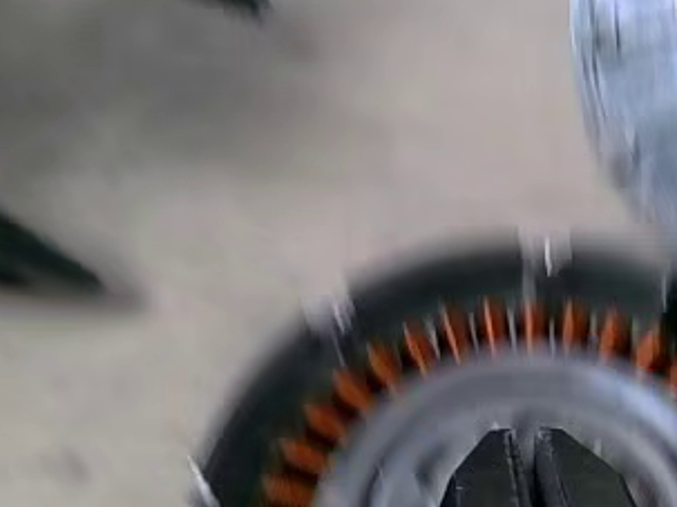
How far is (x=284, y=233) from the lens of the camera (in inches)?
6.70

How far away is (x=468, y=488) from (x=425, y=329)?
0.050 metres

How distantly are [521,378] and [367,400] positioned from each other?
0.86 inches

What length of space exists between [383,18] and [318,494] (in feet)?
0.409

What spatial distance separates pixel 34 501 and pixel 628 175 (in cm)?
10.6

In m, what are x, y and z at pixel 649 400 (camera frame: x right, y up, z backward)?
(0.042, -0.020, -0.115)

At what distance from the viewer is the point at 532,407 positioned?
0.118 meters

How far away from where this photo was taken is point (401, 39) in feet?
0.659

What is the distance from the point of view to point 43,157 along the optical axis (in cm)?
19.4

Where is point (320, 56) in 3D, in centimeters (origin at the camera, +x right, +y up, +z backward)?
(-0.3, 4.4, -20.1)

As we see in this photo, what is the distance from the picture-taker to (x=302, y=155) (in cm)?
18.3

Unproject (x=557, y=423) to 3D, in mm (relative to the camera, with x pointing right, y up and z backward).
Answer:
(30, -23, -117)

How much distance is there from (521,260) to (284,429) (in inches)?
1.72

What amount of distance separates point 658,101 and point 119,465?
0.101 metres

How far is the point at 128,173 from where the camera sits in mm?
188

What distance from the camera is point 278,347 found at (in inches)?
5.00

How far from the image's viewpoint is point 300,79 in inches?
7.78

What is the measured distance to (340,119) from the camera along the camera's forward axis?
188 millimetres

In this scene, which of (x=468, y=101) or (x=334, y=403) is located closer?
(x=334, y=403)

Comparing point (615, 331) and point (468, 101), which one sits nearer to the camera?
point (615, 331)

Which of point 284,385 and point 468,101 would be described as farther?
point 468,101
